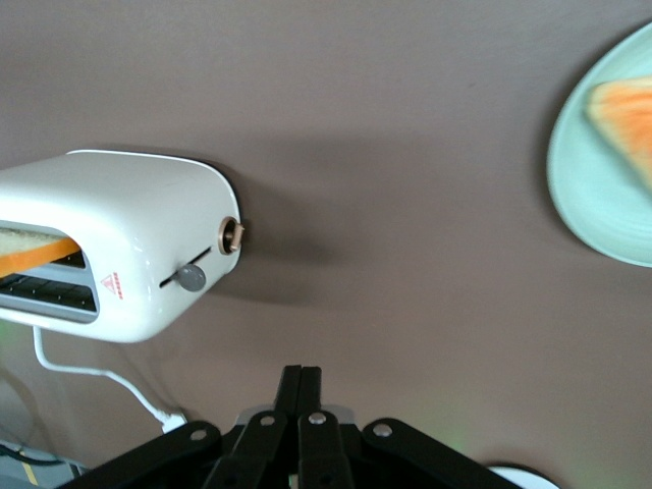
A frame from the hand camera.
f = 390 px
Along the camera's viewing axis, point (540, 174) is 34.5 cm out.
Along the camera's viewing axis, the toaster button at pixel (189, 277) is 32.3 cm out.
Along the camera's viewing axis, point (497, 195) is 36.1 cm out.
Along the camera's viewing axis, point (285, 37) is 35.0 cm out.
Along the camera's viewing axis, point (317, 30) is 34.2 cm out.
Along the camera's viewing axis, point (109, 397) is 62.5 cm out.
